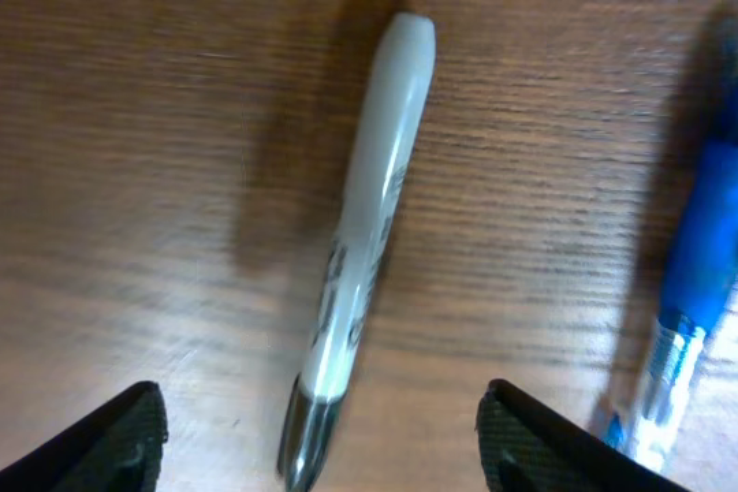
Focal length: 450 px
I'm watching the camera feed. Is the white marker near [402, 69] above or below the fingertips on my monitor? above
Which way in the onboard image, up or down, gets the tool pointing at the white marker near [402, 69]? up
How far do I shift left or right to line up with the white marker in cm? right 1.3 cm
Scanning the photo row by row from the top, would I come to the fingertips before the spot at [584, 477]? yes
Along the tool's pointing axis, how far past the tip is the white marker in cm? approximately 1.0 cm
